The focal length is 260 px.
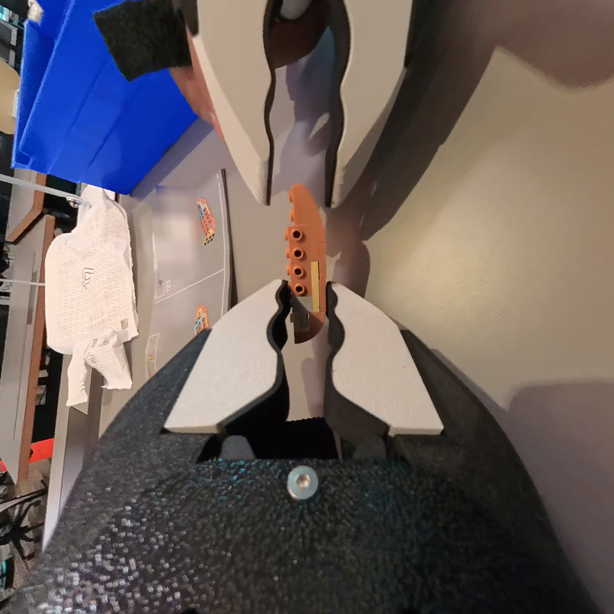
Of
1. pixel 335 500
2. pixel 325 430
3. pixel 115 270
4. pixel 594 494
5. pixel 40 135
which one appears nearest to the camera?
pixel 335 500

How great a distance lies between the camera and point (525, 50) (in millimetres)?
111

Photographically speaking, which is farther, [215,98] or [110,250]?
[110,250]

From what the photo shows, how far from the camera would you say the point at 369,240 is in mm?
144

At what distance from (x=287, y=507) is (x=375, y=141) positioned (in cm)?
12.7

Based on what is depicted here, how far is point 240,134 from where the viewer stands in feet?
0.320

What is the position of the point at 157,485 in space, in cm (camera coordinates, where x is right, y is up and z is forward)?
(-2.8, -3.4, 4.8)

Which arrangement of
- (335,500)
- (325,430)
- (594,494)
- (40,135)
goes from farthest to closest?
(40,135)
(325,430)
(594,494)
(335,500)

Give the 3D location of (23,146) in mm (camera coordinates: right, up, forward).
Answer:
(-274, 156, 250)

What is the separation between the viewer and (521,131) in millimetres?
109

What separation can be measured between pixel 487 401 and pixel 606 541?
0.051m

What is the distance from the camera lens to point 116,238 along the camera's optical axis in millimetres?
317

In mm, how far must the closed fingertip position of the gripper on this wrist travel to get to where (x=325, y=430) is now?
83

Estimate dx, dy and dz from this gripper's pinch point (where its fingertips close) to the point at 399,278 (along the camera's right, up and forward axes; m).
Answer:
(0.048, 0.004, -0.010)

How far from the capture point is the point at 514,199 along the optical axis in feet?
0.355

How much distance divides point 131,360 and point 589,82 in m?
0.397

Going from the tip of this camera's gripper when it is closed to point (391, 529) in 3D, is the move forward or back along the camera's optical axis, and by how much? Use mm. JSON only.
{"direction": "back", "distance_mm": 99}

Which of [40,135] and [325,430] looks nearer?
[325,430]

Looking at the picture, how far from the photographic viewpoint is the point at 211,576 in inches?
1.51

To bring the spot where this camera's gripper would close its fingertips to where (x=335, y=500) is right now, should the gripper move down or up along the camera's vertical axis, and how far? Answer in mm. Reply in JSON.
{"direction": "down", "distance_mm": 46}

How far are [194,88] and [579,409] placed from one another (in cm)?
20.8

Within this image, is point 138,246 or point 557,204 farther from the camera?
point 138,246

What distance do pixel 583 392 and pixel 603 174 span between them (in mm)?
80

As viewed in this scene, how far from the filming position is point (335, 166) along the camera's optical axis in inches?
4.19

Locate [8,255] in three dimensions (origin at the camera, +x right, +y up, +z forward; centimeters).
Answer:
(-360.5, 62.4, 311.5)

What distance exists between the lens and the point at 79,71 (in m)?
0.199

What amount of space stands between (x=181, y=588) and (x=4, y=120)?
2116mm
